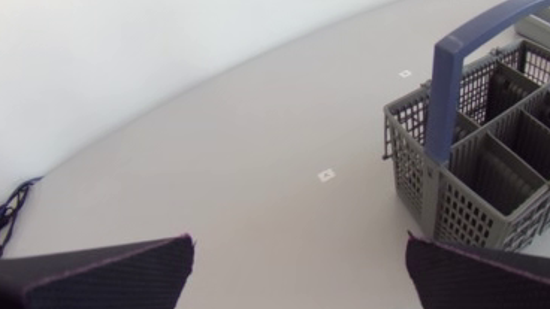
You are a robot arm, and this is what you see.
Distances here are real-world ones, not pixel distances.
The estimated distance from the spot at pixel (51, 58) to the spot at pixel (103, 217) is 0.33 meters.
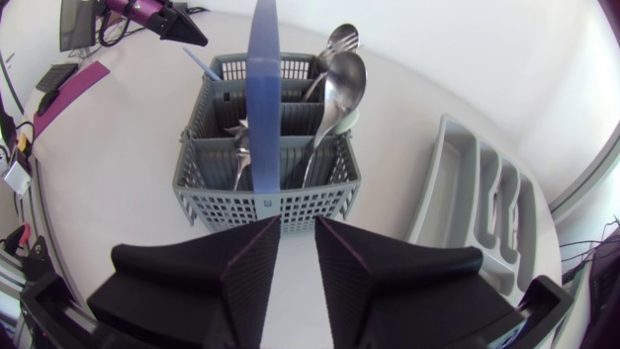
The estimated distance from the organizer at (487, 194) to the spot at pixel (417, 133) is 0.19 meters.
